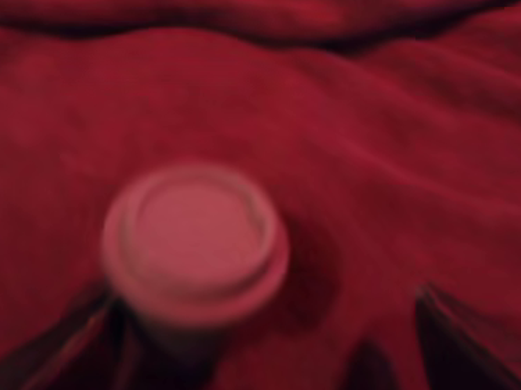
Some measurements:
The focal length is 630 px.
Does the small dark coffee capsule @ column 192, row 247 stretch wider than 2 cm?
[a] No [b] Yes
b

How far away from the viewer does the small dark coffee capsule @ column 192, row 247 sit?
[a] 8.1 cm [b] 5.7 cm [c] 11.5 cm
c

